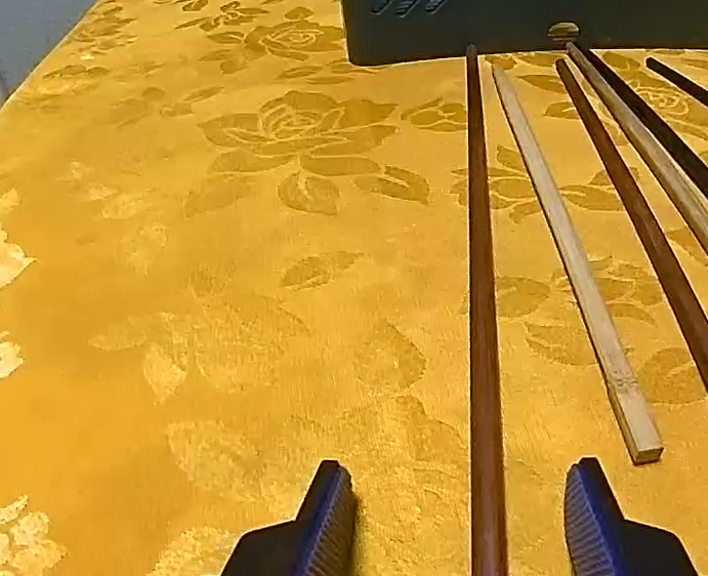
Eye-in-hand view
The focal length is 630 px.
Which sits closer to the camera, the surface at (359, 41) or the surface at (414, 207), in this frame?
The surface at (414, 207).
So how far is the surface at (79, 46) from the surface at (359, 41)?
23.4 cm.
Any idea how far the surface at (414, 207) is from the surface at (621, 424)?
9.8 cm.
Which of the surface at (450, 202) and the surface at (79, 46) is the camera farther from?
The surface at (79, 46).
